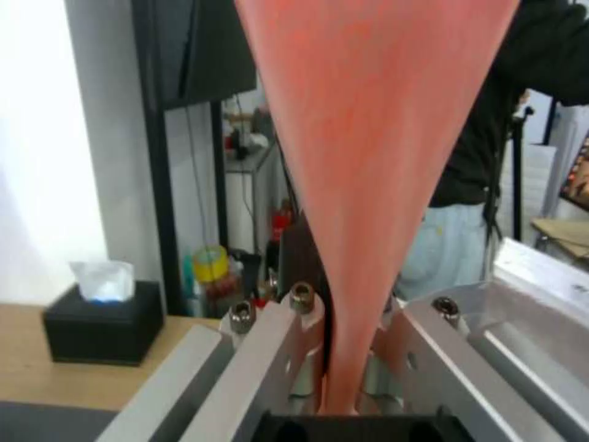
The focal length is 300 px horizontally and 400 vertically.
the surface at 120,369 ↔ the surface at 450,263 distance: 89 centimeters
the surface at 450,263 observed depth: 88 centimeters
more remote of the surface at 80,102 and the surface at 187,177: The surface at 187,177
